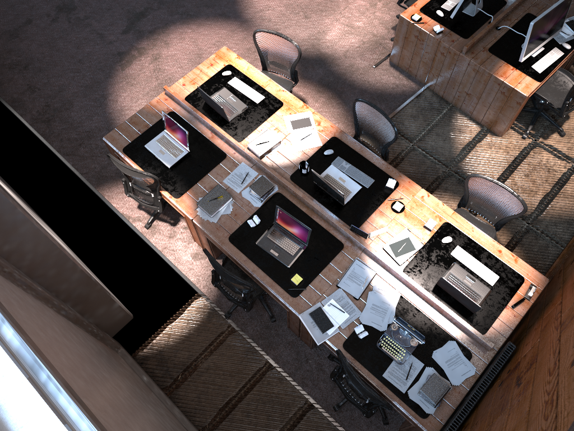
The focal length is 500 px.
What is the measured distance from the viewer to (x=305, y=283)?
435 cm

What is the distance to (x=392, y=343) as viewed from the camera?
4.11 m

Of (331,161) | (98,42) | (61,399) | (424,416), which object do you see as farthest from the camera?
(98,42)

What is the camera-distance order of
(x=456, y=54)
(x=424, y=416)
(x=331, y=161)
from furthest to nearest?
(x=456, y=54)
(x=331, y=161)
(x=424, y=416)

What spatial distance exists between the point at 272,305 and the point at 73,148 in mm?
3065

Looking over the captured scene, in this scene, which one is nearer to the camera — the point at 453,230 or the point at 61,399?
the point at 61,399

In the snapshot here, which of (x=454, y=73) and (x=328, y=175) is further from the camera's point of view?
(x=454, y=73)

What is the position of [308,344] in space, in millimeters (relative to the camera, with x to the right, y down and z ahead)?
(207, 1238, 4763)

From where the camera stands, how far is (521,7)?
19.3ft

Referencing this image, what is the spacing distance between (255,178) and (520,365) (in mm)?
2765

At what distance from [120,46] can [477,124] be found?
473 centimetres

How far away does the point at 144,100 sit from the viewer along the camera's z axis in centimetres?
623

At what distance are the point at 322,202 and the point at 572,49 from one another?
344 cm

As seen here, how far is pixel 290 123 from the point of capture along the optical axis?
5.13 meters

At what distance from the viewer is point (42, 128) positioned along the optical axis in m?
6.05

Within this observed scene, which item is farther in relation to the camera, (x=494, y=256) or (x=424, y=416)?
(x=494, y=256)

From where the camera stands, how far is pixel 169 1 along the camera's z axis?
7.03m

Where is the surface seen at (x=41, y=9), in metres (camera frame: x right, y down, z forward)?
(-3.44, -2.89, 6.98)

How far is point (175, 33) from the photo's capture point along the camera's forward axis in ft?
22.2

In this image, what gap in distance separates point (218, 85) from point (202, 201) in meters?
1.45

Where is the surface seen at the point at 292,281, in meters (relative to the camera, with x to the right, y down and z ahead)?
(0.05, 0.58, 4.34)

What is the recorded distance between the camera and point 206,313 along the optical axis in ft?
16.4

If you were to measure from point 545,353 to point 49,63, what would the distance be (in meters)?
6.50
